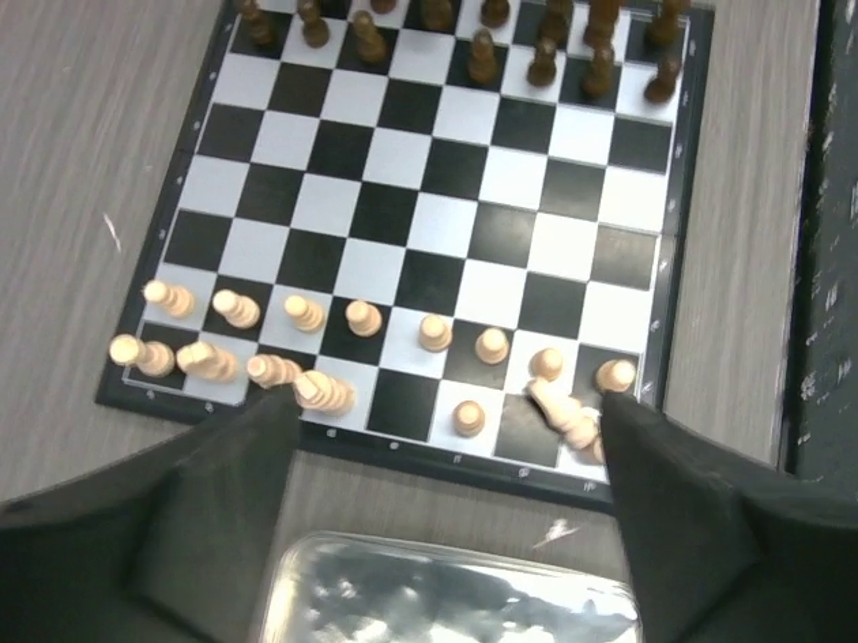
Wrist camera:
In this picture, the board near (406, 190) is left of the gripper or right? left
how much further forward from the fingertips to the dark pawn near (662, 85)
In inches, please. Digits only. 8.3
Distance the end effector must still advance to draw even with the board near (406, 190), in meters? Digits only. 0.175
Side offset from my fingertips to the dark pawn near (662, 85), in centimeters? right 11.1
